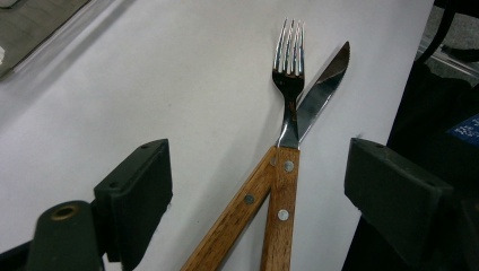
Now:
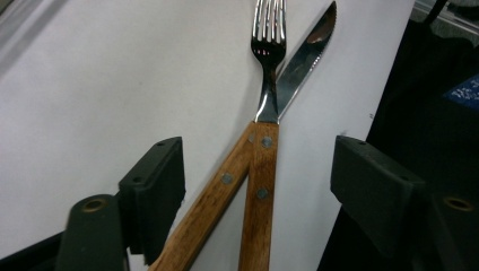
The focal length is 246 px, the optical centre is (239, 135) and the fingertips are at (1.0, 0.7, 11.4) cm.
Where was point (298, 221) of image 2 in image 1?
[315, 244]
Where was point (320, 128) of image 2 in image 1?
[335, 156]
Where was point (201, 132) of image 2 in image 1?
[224, 154]
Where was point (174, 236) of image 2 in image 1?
[197, 253]
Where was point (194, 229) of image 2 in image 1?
[217, 247]
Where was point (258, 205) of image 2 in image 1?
[279, 226]
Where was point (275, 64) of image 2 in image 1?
[295, 95]
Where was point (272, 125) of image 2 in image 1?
[294, 151]
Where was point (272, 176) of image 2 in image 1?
[293, 199]
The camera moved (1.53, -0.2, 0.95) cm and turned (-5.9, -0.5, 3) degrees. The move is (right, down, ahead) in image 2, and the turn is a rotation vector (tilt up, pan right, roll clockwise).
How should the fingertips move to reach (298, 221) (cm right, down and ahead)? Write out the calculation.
Same point in image 1: (315, 244)
Lens distortion: small
With the camera's turn undone = (315, 244) rotated by (5.9, 0.5, -3) degrees = (319, 211)
Parallax in x = 319 - 298 = 21 px
Pixels from centre = 319 - 239 = 80 px
Depth = (focal length · move right - pixels from centre · move ahead) / parallax = (246 · 1.53 - 80 · 0.95) / 21 = (376.38 - 76) / 21 = 300.38 / 21 = 14.3 cm
Right of the camera = (x - centre x) · depth / focal length = (298 - 239) · 14.3 / 246 = 3.4 cm
Down from the camera = (y - centre y) · depth / focal length = (221 - 135) · 14.3 / 246 = 5.0 cm
Offset = (right, down, depth) - fingertips = (3.4, 5.0, 14.3) - (1.0, 0.7, 11.4) = (2.4, 4.3, 2.9) cm
Between the fingers? no
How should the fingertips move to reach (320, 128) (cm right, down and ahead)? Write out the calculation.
Same point in image 1: (335, 156)
Lens distortion: small
With the camera's turn undone = (335, 156) rotated by (5.9, 0.5, -3) degrees = (338, 126)
Parallax in x = 338 - 320 = 18 px
Pixels from centre = 338 - 239 = 99 px
Depth = (focal length · move right - pixels from centre · move ahead) / parallax = (246 · 1.53 - 99 · 0.95) / 18 = (376.38 - 94.05) / 18 = 282.33 / 18 = 15.7 cm
Right of the camera = (x - centre x) · depth / focal length = (320 - 239) · 15.7 / 246 = 5.2 cm
Down from the camera = (y - centre y) · depth / focal length = (128 - 135) · 15.7 / 246 = -0.4 cm
Offset = (right, down, depth) - fingertips = (5.2, -0.4, 15.7) - (1.0, 0.7, 11.4) = (4.2, -1.1, 4.3) cm
Between the fingers? no
